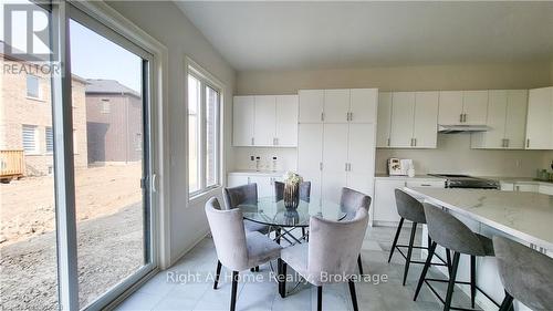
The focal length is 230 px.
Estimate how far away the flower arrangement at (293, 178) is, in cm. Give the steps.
Endpoints: (283, 178), (303, 178)
Real span ≈ 19.9 cm
Span in pixels = 303 - 283 = 20 px
Depth = focal length × real span / span in pixels = 230 × 19.9 / 20 = 228.8 cm
